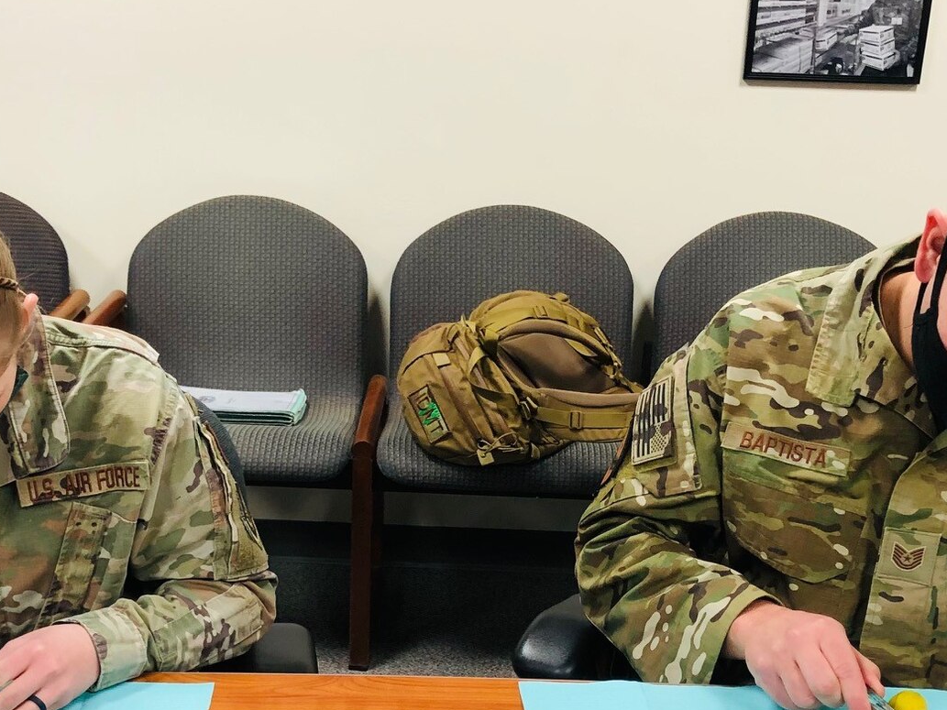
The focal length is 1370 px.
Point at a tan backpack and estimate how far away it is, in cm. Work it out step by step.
Location: (514, 381)
Edge pixels: (399, 394), (621, 370)
Size in pixels = √((621 − 399)² + (394 − 370)²) = 223 px
Real size ≈ 41.5 cm
Depth = focal length × real size ÷ size in pixels = 1370 × 41.5 ÷ 223 = 255.0 cm
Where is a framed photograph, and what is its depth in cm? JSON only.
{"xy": [839, 9], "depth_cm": 271.9}
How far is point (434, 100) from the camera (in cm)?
284.1
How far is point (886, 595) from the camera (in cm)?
144.6
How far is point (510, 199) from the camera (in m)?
2.922
